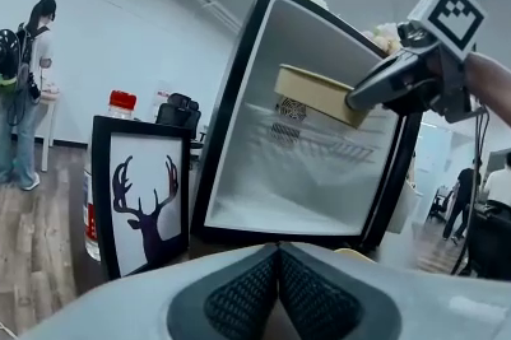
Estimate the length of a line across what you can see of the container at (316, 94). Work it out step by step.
Real size ≈ 5.0 cm
Edge pixels: (314, 109), (328, 78)
Apparent size = sqrt((328 - 314)^2 + (109 - 78)^2) = 34 px
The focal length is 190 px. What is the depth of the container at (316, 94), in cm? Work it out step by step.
Distance = focal length * real size / apparent size = 190 * 5.0 / 34 = 27.9 cm
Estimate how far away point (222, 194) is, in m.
0.435
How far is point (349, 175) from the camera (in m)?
0.526
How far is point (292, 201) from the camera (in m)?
0.567
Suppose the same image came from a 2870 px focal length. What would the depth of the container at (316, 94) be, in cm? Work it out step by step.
Distance = focal length * real size / apparent size = 2870 * 5.0 / 34 = 422.1 cm
